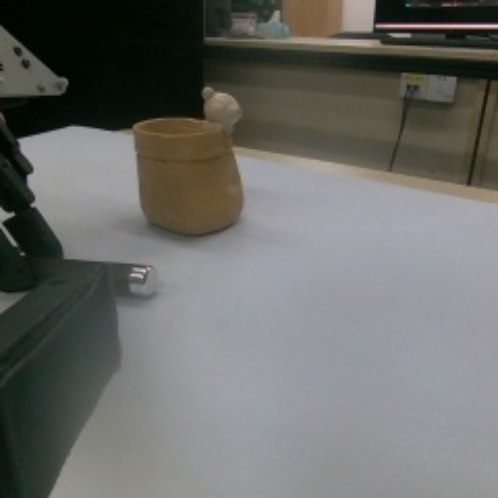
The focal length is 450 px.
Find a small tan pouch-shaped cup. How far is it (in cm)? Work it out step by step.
Position in the image: (187, 164)
Edges: (140, 180), (237, 170)
Size in pixels = √((237 - 140)² + (180 - 170)²) = 98 px
Physical size ≈ 7.4 cm
Depth = focal length × physical size / size in pixels = 450 × 7.4 / 98 = 34.0 cm
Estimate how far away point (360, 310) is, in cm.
26.5
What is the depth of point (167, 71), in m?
1.340
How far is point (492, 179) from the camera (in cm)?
145.9
